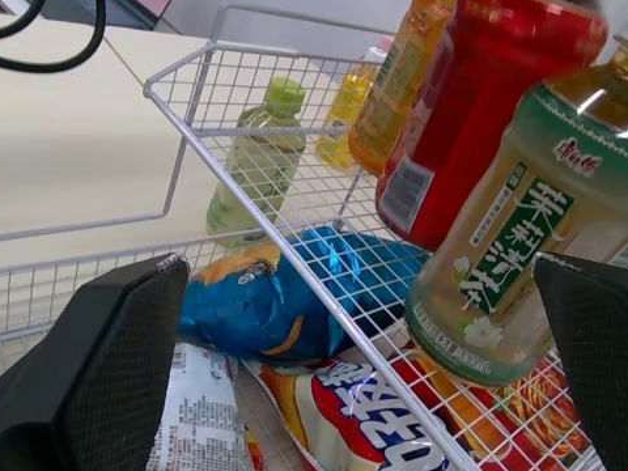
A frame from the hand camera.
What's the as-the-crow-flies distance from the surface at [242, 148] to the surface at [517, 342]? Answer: around 26.2 cm
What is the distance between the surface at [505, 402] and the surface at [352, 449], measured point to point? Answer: around 8.4 cm
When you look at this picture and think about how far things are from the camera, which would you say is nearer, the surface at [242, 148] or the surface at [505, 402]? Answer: the surface at [505, 402]
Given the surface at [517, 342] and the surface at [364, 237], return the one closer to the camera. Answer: the surface at [517, 342]
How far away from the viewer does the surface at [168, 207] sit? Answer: around 33.8 cm
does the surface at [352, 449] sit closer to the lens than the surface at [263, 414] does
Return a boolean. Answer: true
